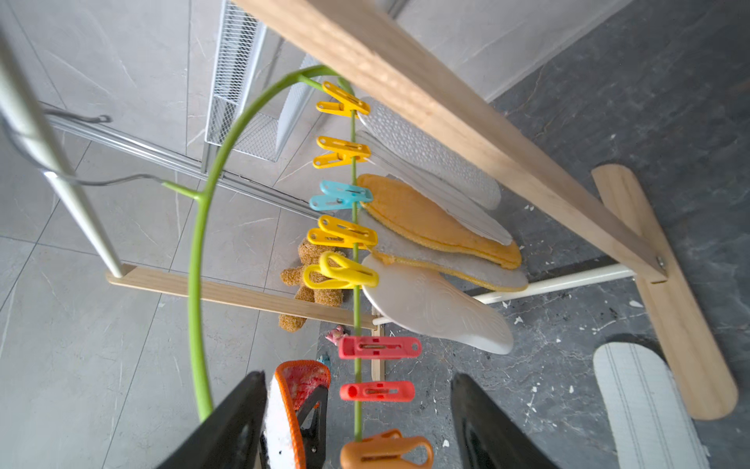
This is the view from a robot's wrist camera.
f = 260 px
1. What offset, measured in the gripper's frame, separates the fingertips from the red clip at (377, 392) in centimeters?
right: 1.0, down: 7.7, forward: 5.0
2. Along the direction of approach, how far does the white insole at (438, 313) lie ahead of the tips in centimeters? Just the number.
11.8
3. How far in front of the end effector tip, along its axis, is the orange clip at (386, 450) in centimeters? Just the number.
2.6
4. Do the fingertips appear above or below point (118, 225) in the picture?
below
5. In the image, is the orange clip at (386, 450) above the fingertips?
no
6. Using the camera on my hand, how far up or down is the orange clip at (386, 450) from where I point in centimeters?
down: 9.4
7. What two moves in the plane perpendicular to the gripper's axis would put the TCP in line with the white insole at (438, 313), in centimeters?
right: 6.8, down: 7.5
